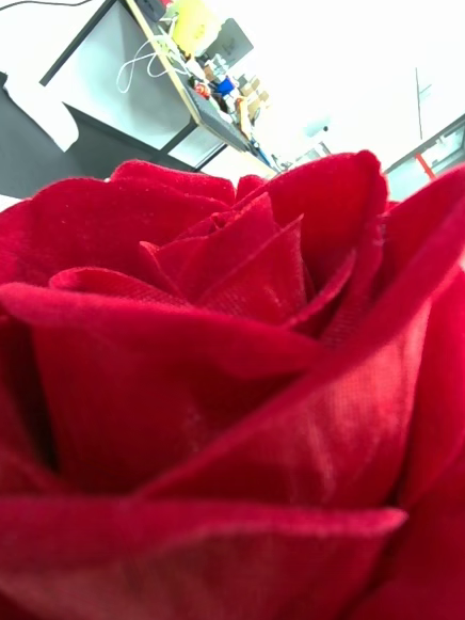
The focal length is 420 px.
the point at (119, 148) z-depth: 2.7 metres
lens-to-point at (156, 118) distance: 2.8 metres
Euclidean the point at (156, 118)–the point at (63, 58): 0.8 metres
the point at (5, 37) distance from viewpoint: 1.8 metres
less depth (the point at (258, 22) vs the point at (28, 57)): The point at (28, 57)
